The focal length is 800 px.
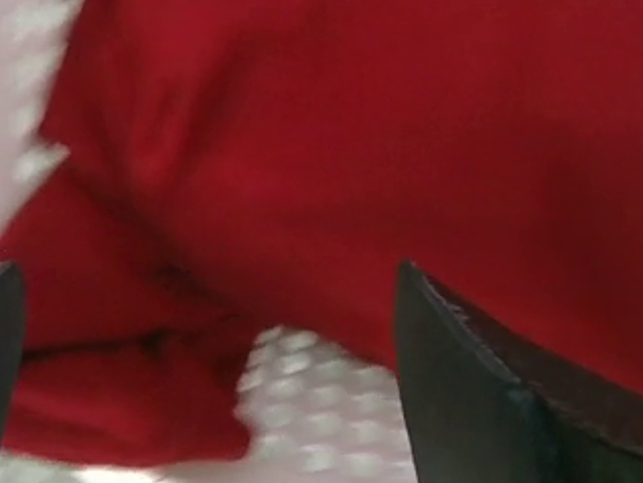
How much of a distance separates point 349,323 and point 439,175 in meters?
0.05

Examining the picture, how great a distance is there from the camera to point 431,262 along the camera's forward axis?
0.19m

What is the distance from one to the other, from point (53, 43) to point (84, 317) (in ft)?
0.23

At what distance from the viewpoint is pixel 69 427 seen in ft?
0.57

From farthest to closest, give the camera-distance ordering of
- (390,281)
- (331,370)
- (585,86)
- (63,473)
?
(63,473)
(331,370)
(390,281)
(585,86)

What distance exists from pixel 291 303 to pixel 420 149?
0.06 meters

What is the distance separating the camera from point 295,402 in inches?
8.82

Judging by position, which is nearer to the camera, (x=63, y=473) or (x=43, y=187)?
(x=43, y=187)

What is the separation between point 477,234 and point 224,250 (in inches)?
2.42

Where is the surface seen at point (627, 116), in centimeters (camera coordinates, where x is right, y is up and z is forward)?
(6.4, 2.6, 17.3)

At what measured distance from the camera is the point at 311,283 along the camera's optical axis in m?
0.20

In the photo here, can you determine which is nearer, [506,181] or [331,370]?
[506,181]

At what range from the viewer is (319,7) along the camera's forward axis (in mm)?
181

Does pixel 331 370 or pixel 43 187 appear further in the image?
pixel 331 370

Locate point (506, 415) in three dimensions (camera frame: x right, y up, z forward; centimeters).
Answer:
(1.9, -1.8, 8.7)

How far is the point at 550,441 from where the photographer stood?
3.04 inches

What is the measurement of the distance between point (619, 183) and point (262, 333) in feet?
0.35

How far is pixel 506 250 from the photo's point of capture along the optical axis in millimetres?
185

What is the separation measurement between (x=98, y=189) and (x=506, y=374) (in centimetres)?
12.8

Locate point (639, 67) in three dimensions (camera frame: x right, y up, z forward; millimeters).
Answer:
(67, 37, 174)

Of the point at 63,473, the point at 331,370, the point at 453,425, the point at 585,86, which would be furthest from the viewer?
the point at 63,473

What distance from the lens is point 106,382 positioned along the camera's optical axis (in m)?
0.18

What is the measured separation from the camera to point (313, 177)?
0.19 meters
